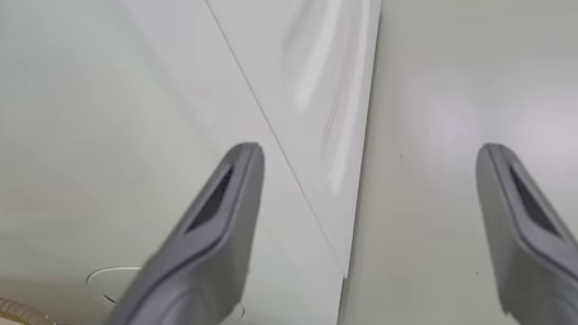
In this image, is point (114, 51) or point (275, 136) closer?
point (114, 51)

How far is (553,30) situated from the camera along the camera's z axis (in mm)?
581

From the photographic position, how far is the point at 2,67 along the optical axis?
0.23 metres

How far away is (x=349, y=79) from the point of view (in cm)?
50.3

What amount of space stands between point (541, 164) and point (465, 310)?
0.523 ft

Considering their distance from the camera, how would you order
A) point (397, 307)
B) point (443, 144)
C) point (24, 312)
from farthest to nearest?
point (443, 144) → point (397, 307) → point (24, 312)

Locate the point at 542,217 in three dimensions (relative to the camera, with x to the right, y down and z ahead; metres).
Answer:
(0.041, 0.009, 0.085)

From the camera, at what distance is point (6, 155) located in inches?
11.27

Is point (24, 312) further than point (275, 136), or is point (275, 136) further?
point (24, 312)

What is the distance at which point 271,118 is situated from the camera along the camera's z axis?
0.32 m

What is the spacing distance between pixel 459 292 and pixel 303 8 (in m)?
0.26

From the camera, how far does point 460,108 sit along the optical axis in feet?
1.82

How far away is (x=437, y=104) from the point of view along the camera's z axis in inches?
22.36

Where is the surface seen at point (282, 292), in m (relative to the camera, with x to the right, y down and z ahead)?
(-0.004, 0.087, 0.374)

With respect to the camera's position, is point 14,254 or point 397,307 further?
point 397,307

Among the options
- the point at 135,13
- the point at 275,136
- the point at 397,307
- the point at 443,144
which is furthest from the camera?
the point at 443,144

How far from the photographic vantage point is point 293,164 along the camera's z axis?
1.142 ft

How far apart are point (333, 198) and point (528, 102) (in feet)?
0.82

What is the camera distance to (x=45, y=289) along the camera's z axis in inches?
16.84

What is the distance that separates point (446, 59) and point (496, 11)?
3.98 inches

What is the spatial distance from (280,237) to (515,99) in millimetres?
341

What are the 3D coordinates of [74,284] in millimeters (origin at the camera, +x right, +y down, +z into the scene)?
(-152, 86, 412)

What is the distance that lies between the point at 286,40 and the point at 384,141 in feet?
0.79
